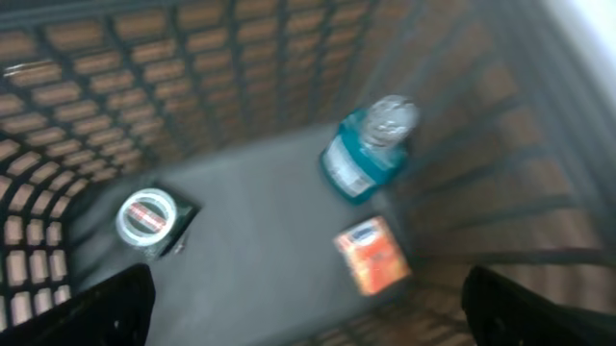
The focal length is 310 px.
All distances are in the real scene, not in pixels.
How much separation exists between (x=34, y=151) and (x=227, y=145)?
174 millimetres

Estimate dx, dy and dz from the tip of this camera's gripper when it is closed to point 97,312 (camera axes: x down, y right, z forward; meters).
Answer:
(-0.001, -0.049, -0.023)

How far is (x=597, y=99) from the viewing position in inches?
6.67

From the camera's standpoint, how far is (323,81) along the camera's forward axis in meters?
0.312

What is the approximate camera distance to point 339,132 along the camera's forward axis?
0.997ft

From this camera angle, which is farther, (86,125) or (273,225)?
(273,225)

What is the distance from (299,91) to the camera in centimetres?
31.5

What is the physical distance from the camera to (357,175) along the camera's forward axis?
0.306 m

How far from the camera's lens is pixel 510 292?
0.246ft

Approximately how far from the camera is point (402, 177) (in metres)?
0.350

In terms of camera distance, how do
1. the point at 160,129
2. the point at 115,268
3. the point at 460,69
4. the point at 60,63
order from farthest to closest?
the point at 115,268 > the point at 160,129 > the point at 460,69 > the point at 60,63

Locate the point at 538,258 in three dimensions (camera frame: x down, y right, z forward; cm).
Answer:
(5.8, 15.6, 21.2)

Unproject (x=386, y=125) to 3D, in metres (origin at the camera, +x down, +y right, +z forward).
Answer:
(-0.036, 0.056, 0.231)

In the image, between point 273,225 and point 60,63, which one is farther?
point 273,225

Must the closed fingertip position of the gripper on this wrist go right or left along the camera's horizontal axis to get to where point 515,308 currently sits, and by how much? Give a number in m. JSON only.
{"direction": "right", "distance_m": 0.048}

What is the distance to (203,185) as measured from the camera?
37.0cm

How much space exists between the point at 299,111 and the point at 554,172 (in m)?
0.240

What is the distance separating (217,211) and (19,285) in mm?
177

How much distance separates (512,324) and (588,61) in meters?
0.176

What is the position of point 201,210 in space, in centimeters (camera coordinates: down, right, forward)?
(4.3, -12.6, 36.1)

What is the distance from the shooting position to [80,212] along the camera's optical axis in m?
0.338

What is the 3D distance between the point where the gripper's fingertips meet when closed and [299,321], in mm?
277

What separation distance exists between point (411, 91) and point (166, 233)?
11.19 inches

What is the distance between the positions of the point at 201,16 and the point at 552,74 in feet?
0.713

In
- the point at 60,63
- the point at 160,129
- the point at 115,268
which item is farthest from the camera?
the point at 115,268

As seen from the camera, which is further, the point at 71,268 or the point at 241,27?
the point at 71,268

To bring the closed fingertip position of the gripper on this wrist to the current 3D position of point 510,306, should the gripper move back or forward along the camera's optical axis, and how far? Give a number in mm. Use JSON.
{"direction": "back", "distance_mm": 23}
